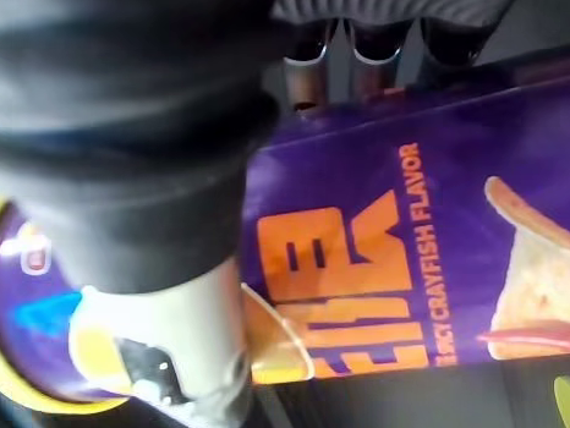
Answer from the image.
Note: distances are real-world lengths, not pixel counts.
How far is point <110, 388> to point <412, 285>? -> approximately 8.4 cm
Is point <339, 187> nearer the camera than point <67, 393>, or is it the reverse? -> point <339, 187>
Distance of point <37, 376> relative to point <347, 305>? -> approximately 8.4 cm
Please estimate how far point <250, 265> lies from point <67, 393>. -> approximately 6.2 cm
